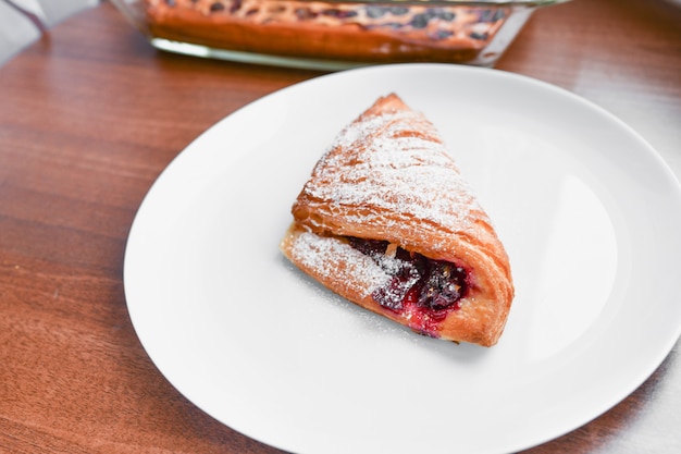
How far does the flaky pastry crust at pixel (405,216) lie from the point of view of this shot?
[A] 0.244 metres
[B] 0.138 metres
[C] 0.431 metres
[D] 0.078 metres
[C]
